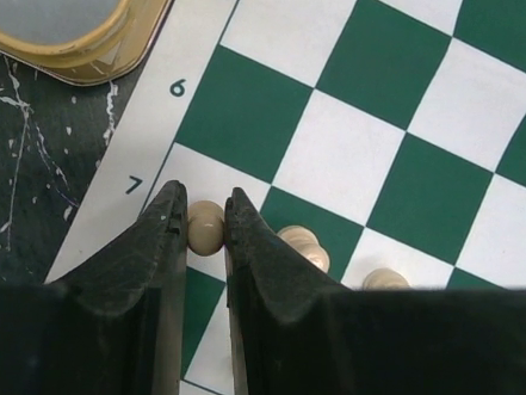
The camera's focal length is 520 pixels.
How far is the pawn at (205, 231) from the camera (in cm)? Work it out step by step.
Actual size ≈ 1.6 cm
Opposite edges: (205, 201), (205, 255)
Size in pixels = 255 - 201 = 54 px
Distance from the camera = focal length * actual size / size in pixels = 520 * 1.6 / 54 = 15.4 cm
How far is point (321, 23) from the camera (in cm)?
18.0
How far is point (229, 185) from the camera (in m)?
0.178
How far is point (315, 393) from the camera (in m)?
0.038
